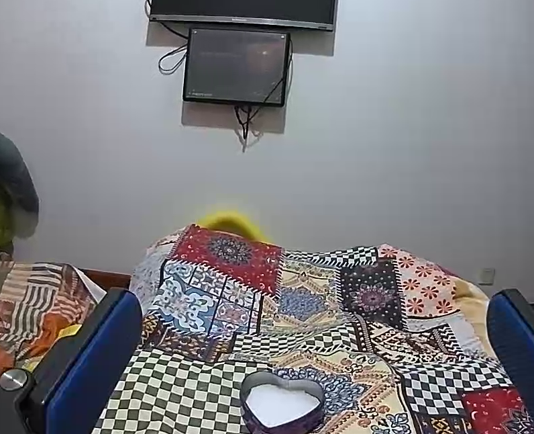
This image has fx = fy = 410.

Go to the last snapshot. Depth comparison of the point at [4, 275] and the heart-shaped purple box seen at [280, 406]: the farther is the point at [4, 275].
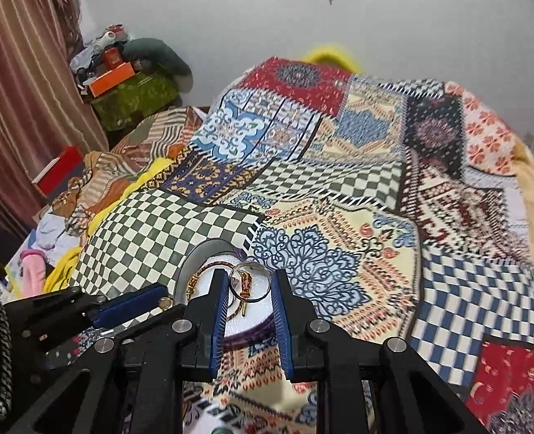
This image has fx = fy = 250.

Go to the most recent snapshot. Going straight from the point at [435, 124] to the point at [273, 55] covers 1043 millimeters.
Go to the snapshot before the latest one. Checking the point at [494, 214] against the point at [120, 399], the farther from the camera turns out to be the point at [494, 214].
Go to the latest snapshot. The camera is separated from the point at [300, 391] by 142 millimeters.
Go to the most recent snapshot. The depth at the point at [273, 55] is 1163 millimeters.
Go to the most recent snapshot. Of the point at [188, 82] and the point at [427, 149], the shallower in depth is the point at [427, 149].
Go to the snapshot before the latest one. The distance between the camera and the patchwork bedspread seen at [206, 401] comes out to 470 millimeters.
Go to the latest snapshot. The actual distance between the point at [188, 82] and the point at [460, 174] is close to 1632 millimeters.
